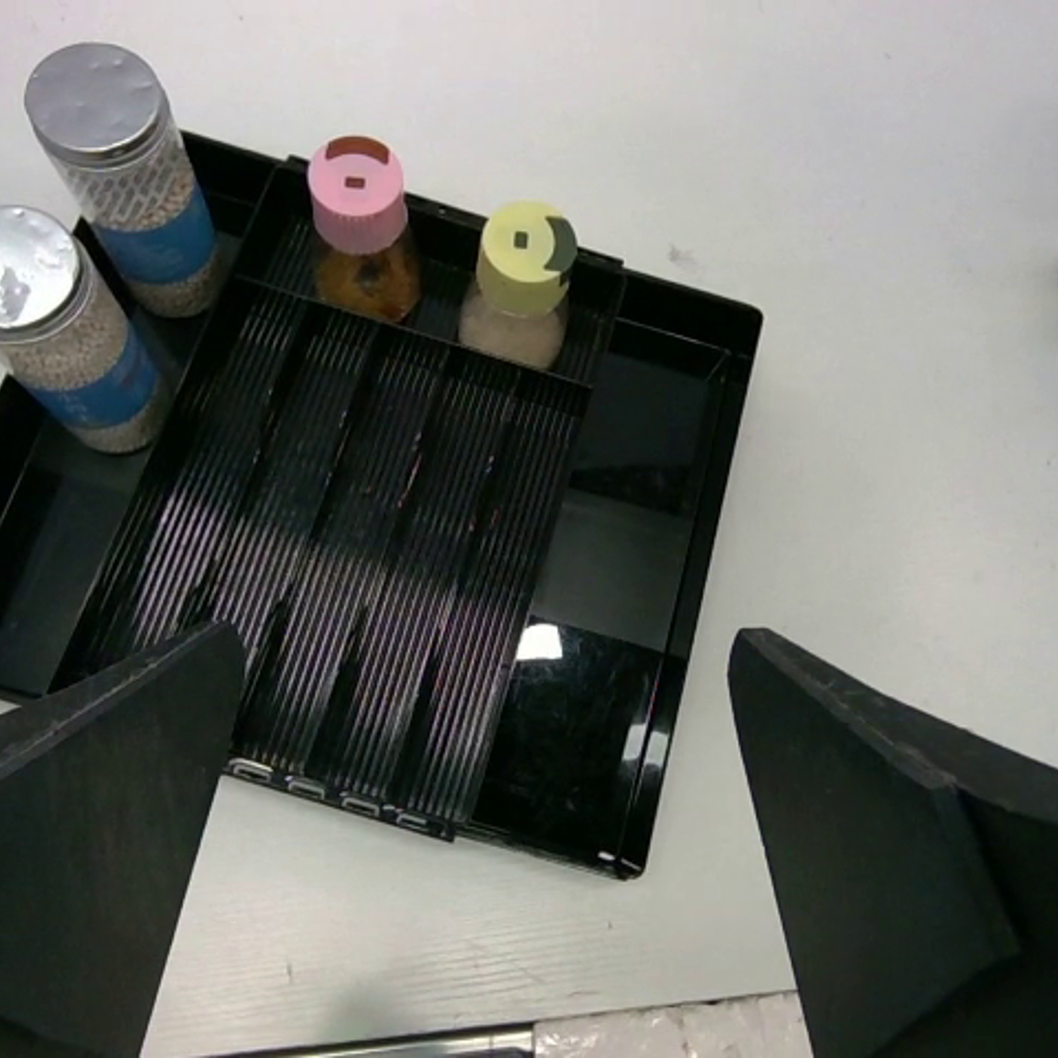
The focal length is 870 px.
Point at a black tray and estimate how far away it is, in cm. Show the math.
Position in the image: (450, 541)
Opposite edges: (254, 778), (434, 204)
Size in the image = √((434 - 254)² + (778 - 204)²) = 602 px
Actual size ≈ 32.4 cm
Depth = focal length · actual size / size in the image = 870 · 32.4 / 602 = 46.8 cm
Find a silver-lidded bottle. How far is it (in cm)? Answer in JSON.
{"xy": [98, 104], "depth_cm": 37.0}
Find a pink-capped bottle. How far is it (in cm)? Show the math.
Position in the image: (366, 258)
Opposite edges: (319, 232), (409, 226)
Size in the image = √((409 - 319)² + (232 - 226)²) = 90 px
Actual size ≈ 4.6 cm
Depth = focal length · actual size / size in the image = 870 · 4.6 / 90 = 44.5 cm
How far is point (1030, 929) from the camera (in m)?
0.062
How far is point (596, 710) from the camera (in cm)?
47.4
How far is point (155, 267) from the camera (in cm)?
45.1
